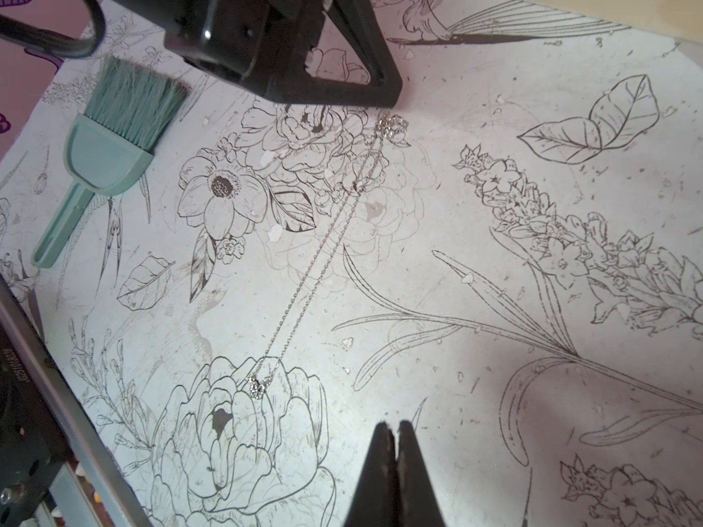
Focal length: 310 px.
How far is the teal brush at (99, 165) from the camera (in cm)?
26.4
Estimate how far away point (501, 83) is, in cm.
18.1
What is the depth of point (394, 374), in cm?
16.4
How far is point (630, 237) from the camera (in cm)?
14.4
